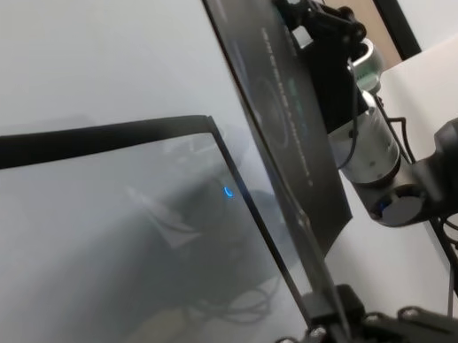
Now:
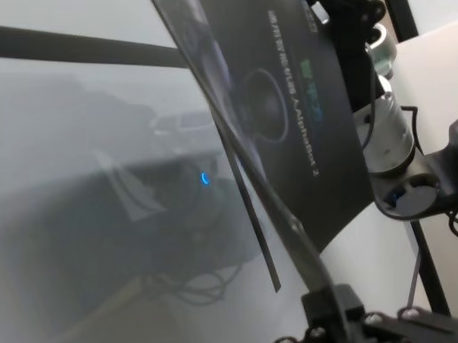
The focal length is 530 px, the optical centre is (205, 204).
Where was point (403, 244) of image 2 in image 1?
[433, 263]
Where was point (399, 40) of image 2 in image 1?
[402, 57]
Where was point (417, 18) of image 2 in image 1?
[418, 36]
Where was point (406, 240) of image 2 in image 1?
[435, 258]
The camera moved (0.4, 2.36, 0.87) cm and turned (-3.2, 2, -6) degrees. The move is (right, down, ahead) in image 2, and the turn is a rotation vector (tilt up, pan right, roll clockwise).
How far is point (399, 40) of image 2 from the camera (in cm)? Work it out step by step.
Same point in image 1: (402, 57)
Lens distortion: small
With the camera's turn undone = (402, 57) rotated by (3.2, -2, 6) degrees = (400, 47)
Disparity in y = 47 - 40 = 7 px, too small to triangulate
Estimated depth ~ 157.4 cm
